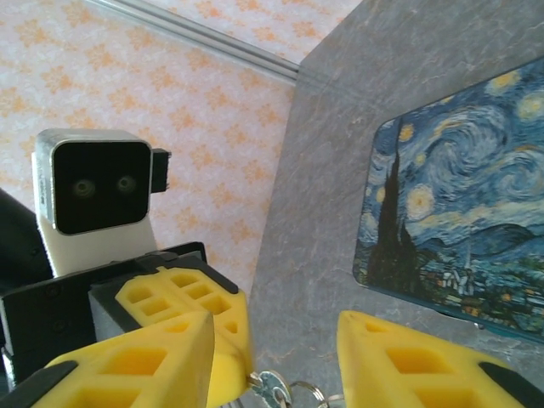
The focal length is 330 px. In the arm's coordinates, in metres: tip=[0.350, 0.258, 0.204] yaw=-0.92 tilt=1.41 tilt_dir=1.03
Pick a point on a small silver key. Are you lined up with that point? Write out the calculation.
Small silver key: at (269, 384)
Going straight down, the gripper lands at: (542, 367)
Error right in the picture ≈ -0.020 m
Error up in the picture ≈ -0.011 m
Picture right, in the arm's axes = (cos(yaw), sin(yaw)) = (cos(-0.92), sin(-0.92)) = (0.606, -0.796)
Picture up, in the arm's axes = (-sin(yaw), cos(yaw)) = (0.796, 0.606)
Move = error right · picture right + error up · picture up = -0.020 · (0.606, -0.796) + (-0.011) · (0.796, 0.606) = (-0.021, 0.009) m
Target = tip + move = (0.350, 0.258) + (-0.021, 0.009) = (0.329, 0.267) m
Distance to move = √((-0.021)² + 0.009²) = 0.023 m
Lined up (within 0.02 m)? 0.023 ≥ 0.02, so no
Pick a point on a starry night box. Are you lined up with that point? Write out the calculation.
Starry night box: at (450, 238)
Going straight down, the gripper lands at: (542, 367)
Error right in the picture ≈ -0.013 m
Error up in the picture ≈ 0.067 m
Picture right, in the arm's axes = (cos(yaw), sin(yaw)) = (cos(-0.92), sin(-0.92)) = (0.606, -0.796)
Picture up, in the arm's axes = (-sin(yaw), cos(yaw)) = (0.796, 0.606)
Move = error right · picture right + error up · picture up = -0.013 · (0.606, -0.796) + 0.067 · (0.796, 0.606) = (0.045, 0.051) m
Target = tip + move = (0.350, 0.258) + (0.045, 0.051) = (0.395, 0.309) m
Distance to move = √(0.045² + 0.051²) = 0.068 m
Lined up (within 0.02 m)? 0.068 ≥ 0.02, so no
